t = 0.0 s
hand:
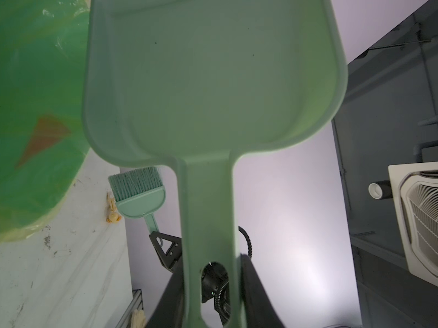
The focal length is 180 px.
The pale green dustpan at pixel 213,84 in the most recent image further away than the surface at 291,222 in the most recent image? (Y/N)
N.

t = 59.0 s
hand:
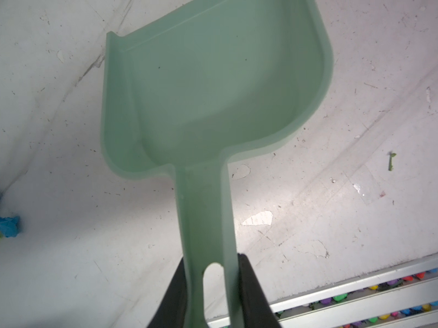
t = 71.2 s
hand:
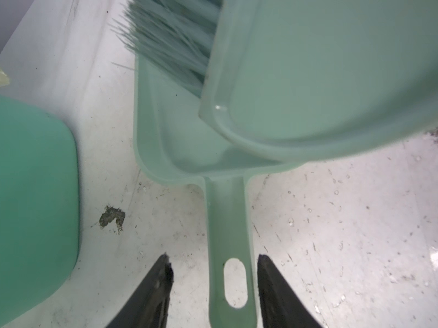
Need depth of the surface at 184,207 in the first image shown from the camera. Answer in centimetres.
8 centimetres.

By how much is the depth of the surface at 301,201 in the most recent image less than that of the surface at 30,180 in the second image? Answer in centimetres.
6 centimetres.

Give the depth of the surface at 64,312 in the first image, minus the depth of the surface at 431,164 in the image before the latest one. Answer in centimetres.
24 centimetres.

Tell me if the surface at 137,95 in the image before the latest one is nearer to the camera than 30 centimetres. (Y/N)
Y.

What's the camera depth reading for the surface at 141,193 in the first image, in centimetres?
46 centimetres.

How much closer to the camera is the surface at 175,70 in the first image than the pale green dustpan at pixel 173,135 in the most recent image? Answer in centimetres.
3 centimetres.

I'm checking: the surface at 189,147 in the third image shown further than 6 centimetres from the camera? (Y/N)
Y.

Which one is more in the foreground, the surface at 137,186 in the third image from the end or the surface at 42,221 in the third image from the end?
The surface at 42,221 in the third image from the end.

